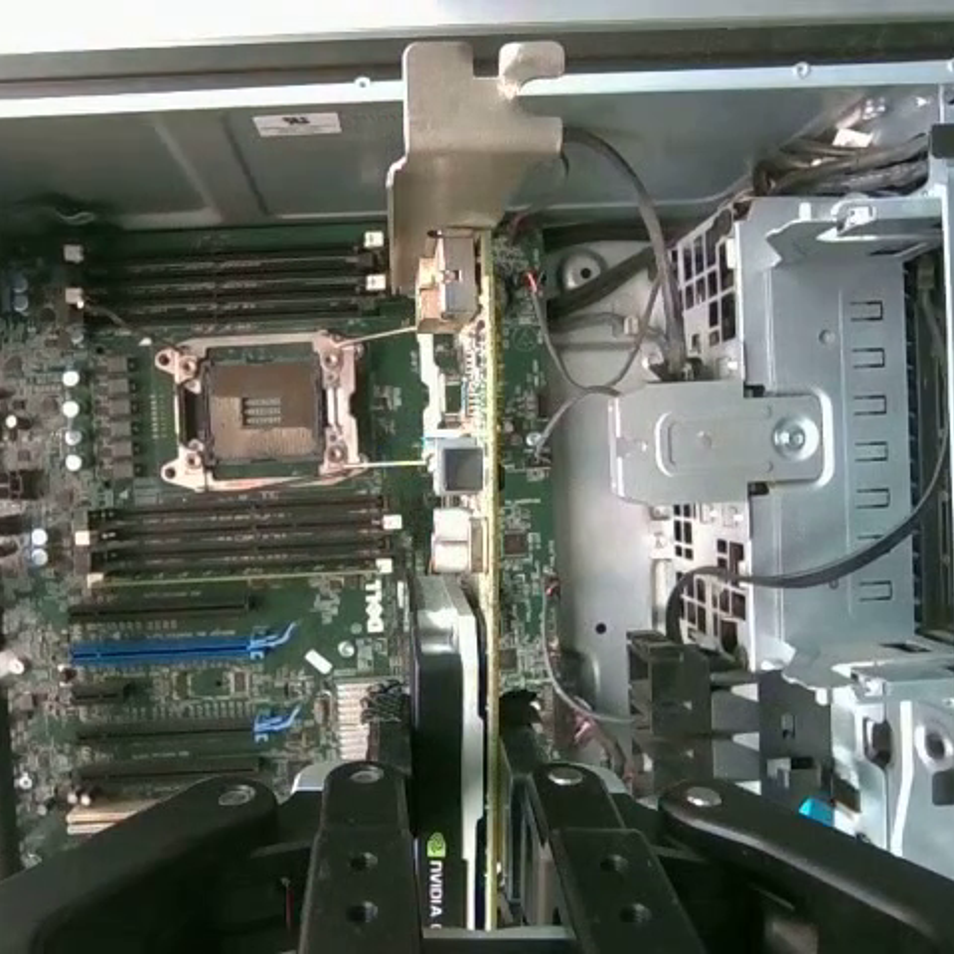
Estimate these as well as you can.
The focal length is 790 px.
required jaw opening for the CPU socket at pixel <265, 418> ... 8.7 cm
